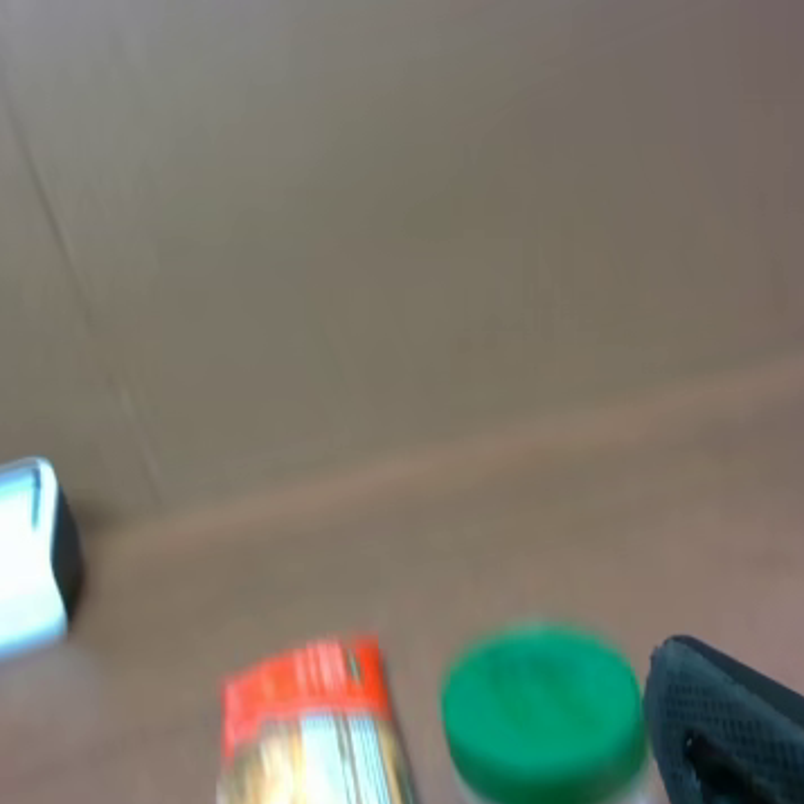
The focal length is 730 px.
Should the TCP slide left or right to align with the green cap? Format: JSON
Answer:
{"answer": "right"}
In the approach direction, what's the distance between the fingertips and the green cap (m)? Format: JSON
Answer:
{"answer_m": 0.095}
